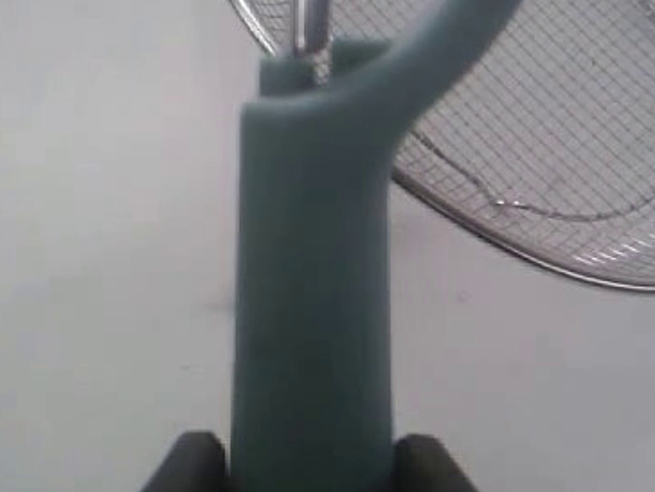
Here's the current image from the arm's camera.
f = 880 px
the peeler seen at <315, 415> camera range:
4.1 inches
d(pixel <616, 101>, the peeler seen at <315, 415>):
12.4 inches
pixel <278, 233> to pixel <166, 145> dist:
10.4 inches
pixel <362, 402> distance from pixel <58, 375>:
9.8 inches
est. distance pixel <531, 260> to pixel <430, 92>:
6.4 inches
